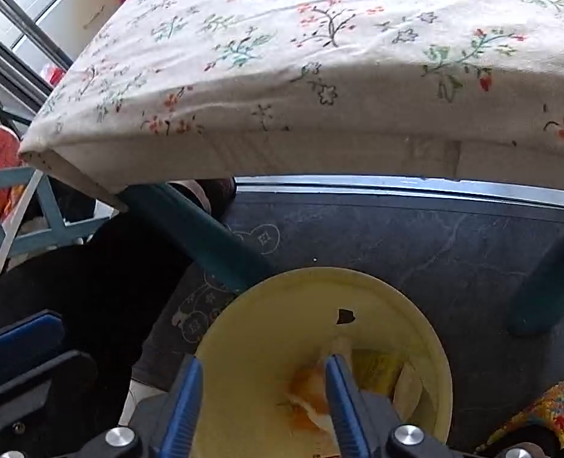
Measure the straight-line distance from pixel column 314, row 242 to pixel column 461, row 106. I need it in centimetres. Tell me briefly.
Estimated: 48.0 cm.
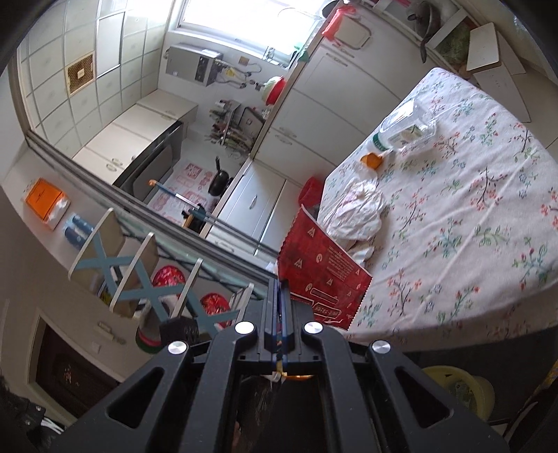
Measure the straight-line distance from pixel column 407, row 207 to pixel column 132, row 148. I need it in centimetres. Tell me briefly.
Estimated: 197.1 cm.
